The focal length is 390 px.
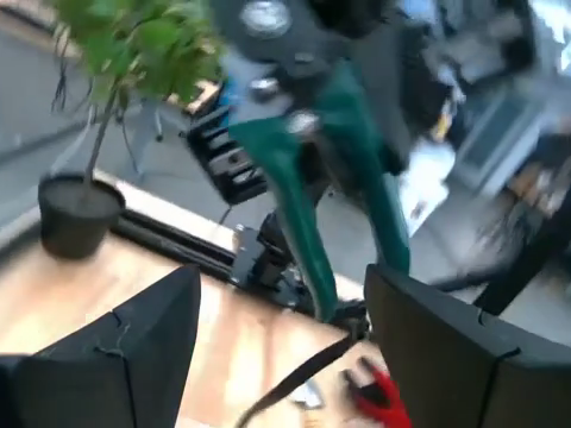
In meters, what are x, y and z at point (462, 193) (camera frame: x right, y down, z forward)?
(2.321, -0.273, 5.319)

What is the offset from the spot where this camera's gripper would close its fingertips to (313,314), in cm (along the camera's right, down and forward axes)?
(4.9, 16.2, 59.1)

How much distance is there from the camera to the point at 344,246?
318.6 cm

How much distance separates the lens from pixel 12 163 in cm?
211.0

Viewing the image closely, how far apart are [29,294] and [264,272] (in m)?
0.353

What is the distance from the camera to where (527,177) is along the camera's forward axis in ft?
16.488

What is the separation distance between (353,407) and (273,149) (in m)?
0.530

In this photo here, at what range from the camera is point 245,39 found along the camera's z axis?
0.415 feet

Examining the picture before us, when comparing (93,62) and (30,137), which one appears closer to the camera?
(93,62)

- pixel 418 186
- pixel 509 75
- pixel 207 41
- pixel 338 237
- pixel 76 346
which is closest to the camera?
pixel 76 346

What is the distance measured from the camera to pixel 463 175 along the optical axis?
5.420 metres

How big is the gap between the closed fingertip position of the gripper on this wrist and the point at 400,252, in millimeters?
65

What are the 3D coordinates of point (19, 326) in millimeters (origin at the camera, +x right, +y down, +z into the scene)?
(-313, 133, 423)

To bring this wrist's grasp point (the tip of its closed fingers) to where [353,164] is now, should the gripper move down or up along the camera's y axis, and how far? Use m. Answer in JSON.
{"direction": "up", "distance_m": 0.038}

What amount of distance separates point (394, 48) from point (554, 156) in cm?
565.7

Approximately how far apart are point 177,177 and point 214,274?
7.864 ft

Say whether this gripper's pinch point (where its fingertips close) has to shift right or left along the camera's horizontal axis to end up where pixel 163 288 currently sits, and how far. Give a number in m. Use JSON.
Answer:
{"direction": "left", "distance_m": 0.028}

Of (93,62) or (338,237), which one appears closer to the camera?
(93,62)

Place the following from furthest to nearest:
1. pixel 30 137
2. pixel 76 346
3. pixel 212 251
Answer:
pixel 30 137
pixel 212 251
pixel 76 346

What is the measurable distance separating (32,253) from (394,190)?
1.825ft

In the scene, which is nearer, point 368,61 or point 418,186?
point 368,61

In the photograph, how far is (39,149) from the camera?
2363 millimetres

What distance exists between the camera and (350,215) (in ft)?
12.783

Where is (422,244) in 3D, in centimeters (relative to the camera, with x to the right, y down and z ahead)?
(133.2, 29.9, 390.2)

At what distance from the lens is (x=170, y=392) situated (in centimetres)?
7.9

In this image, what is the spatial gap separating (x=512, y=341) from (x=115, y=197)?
1.965ft

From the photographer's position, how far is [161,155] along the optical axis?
3152mm
